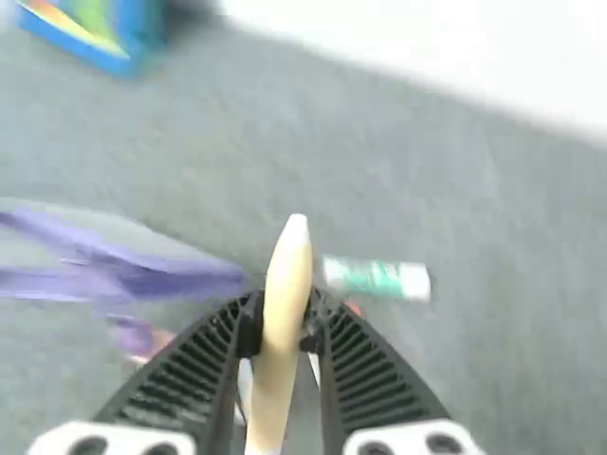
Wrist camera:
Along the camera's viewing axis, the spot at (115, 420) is 7.7 cm out.
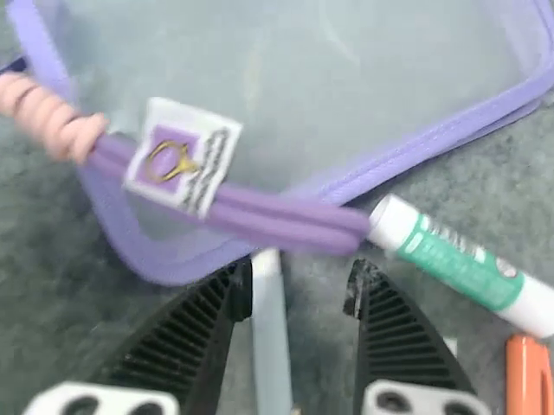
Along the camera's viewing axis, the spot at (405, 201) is 17.7 cm out.
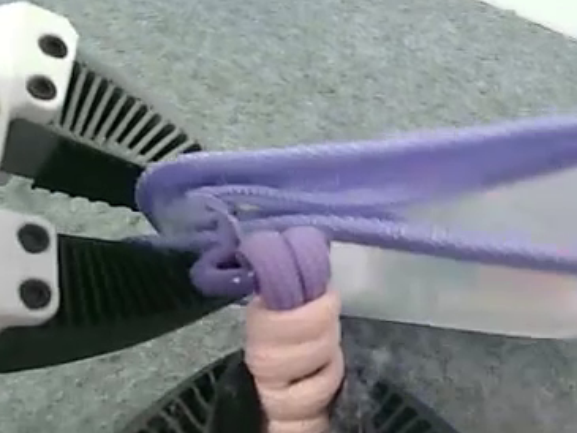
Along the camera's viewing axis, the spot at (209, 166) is 14.2 cm out.
